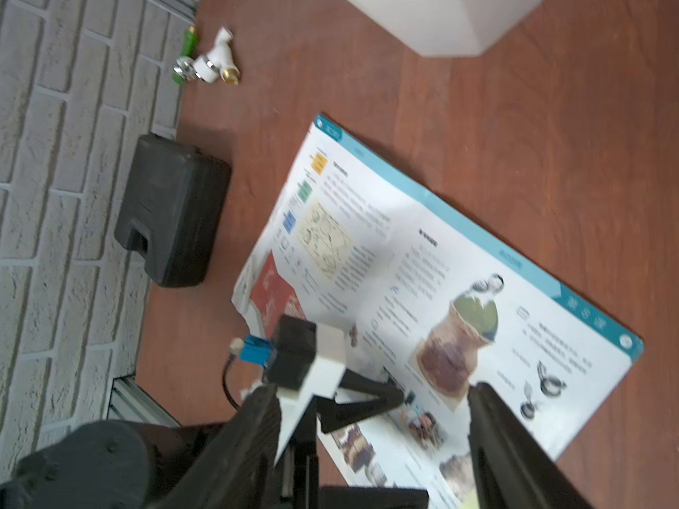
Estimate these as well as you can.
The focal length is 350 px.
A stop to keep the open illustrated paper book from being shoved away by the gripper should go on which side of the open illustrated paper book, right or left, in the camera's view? right
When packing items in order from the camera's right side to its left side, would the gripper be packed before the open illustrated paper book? no
